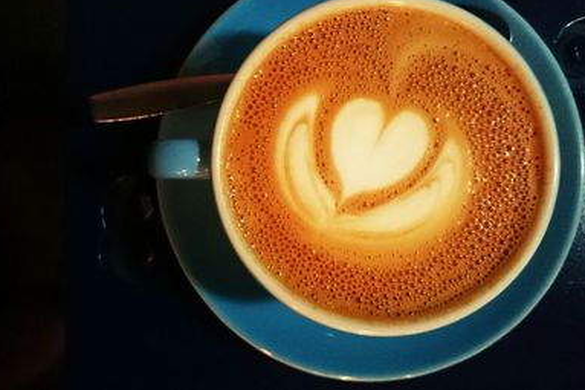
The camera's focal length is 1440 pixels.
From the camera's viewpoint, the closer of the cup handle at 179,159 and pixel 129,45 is the cup handle at 179,159.
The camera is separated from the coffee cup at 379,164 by 414 mm.
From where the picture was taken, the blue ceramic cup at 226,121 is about 405 mm away.
